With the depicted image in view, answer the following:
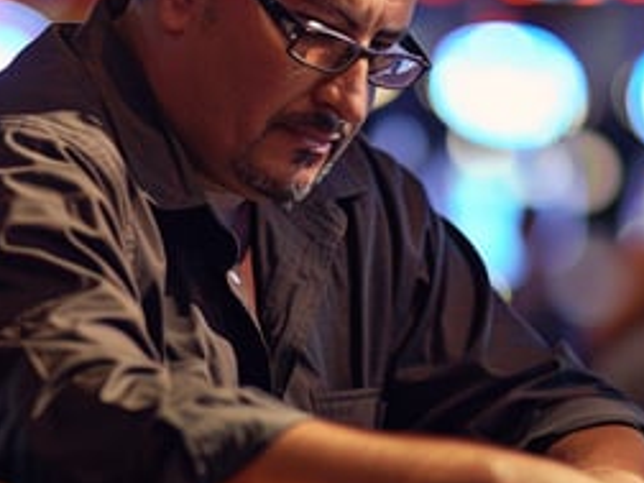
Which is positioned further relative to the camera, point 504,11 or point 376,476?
point 504,11

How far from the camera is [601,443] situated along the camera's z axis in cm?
292

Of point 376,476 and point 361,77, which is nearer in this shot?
point 376,476

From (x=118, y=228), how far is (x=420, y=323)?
759mm

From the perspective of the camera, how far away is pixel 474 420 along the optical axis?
3.13m

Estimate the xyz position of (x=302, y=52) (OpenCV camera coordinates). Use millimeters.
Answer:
(-23, -224, 2792)

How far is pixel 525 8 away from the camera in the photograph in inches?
557

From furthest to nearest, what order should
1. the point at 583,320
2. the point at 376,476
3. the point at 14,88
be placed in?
the point at 583,320 → the point at 14,88 → the point at 376,476

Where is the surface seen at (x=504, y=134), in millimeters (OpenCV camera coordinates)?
(1053, -619, 13535)

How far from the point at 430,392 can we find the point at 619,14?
1099 cm

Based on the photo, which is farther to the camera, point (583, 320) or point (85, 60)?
point (583, 320)

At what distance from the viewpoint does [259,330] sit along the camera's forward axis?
289 centimetres

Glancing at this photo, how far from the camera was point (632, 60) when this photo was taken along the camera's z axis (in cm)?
1356

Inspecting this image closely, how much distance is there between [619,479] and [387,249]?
0.84 meters

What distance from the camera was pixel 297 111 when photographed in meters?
2.84

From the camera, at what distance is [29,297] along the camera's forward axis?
227cm

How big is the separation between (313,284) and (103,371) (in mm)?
880

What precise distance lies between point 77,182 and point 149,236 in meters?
0.21

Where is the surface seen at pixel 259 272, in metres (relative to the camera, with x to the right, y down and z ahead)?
(-0.08, 0.04, 2.99)

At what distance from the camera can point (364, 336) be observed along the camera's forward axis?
3126 millimetres

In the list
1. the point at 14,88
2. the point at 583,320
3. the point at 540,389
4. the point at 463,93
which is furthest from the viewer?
the point at 463,93

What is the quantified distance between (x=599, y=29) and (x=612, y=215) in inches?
77.8

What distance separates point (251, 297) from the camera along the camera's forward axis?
2970mm
